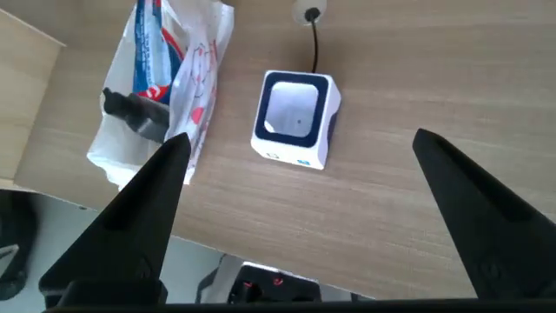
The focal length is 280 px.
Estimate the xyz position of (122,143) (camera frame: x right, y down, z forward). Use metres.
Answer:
(-0.266, -0.020, 0.487)

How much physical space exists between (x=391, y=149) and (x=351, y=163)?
5.4 cm

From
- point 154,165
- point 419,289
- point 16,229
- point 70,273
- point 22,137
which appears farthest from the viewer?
point 16,229

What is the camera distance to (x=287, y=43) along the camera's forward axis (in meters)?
0.46

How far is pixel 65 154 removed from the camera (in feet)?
1.89

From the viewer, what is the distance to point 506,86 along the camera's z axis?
344 millimetres

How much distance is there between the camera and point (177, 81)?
416 millimetres

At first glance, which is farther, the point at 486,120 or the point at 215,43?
the point at 215,43

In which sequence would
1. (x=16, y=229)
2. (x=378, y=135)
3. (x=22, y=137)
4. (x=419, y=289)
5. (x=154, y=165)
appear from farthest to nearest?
1. (x=16, y=229)
2. (x=22, y=137)
3. (x=378, y=135)
4. (x=419, y=289)
5. (x=154, y=165)

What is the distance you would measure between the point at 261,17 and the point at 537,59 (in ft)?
1.28

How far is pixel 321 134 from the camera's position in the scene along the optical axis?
0.35 meters

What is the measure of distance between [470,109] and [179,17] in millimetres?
428

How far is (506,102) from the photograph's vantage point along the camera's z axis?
340 mm

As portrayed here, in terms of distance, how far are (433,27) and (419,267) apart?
0.32m

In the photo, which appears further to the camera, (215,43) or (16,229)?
(16,229)

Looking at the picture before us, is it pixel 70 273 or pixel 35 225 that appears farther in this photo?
pixel 35 225

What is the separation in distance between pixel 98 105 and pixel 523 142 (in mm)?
700

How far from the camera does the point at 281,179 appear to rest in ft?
1.35

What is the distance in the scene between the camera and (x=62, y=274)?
6.3cm

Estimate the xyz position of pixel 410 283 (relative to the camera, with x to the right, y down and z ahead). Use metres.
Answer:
(0.156, 0.150, 0.332)

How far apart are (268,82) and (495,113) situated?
281 mm

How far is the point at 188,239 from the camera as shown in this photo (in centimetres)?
44.1

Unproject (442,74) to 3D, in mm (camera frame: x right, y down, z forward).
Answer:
(217, -107, 371)
